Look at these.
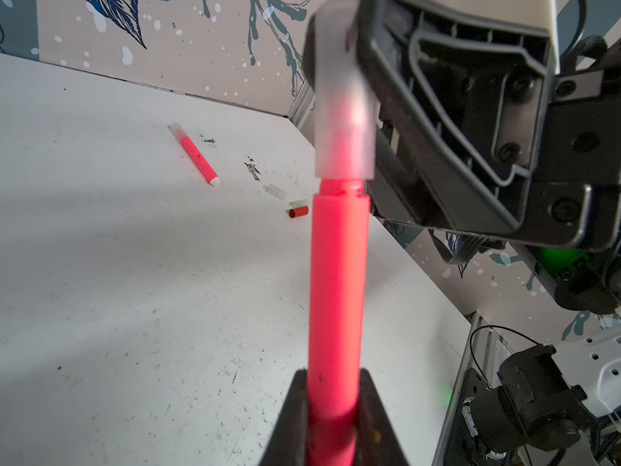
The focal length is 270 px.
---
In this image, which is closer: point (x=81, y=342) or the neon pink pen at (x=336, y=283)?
The neon pink pen at (x=336, y=283).

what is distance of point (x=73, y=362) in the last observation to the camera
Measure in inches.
8.7 inches.

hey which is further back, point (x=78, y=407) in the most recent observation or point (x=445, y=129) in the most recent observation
Point (x=78, y=407) in the most recent observation.

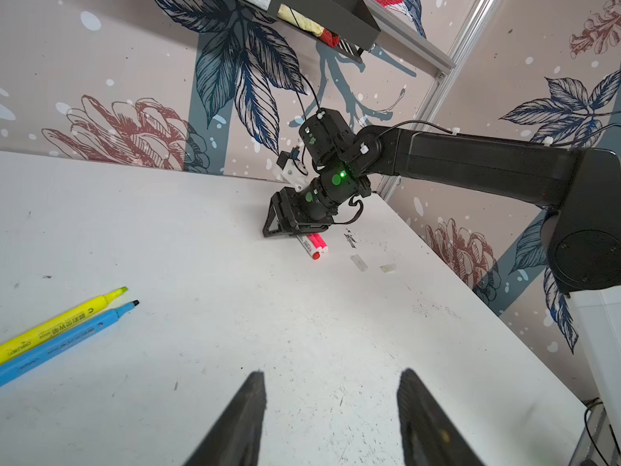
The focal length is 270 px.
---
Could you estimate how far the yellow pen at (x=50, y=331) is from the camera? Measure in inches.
11.2 inches.

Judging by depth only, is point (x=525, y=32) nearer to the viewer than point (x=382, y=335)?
No.

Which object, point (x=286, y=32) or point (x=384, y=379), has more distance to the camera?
Point (x=286, y=32).

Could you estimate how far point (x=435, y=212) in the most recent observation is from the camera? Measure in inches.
32.5 inches.

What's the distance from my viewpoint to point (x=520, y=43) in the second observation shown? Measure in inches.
24.2 inches.

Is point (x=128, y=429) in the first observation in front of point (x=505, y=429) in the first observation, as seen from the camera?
Yes.

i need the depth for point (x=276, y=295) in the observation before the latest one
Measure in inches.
14.2 inches.

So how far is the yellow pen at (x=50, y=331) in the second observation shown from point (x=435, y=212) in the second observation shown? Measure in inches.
33.7 inches.

